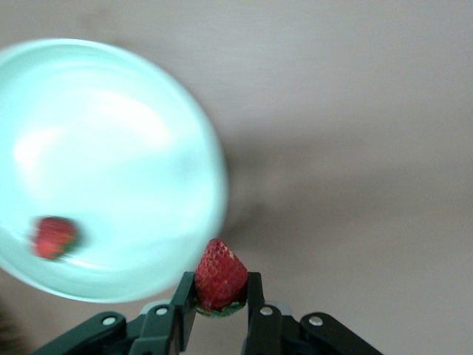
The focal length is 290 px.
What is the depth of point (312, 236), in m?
0.24
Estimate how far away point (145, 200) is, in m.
0.23
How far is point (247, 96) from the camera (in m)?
0.22
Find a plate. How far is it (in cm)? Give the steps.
Position in the image: (111, 148)
Endpoints: (113, 47), (113, 302)
Span in the image = 302 − 47 = 255 px
True span ≈ 19.4 cm
Distance from the camera = focal length × true span ÷ span in the image = 290 × 19.4 ÷ 255 = 22.1 cm
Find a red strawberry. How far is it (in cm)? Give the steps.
Position in the image: (219, 273)
Endpoints: (221, 240), (221, 316)
Span in the image = 316 − 240 = 76 px
True span ≈ 3.7 cm
Distance from the camera = focal length × true span ÷ span in the image = 290 × 3.7 ÷ 76 = 14.1 cm
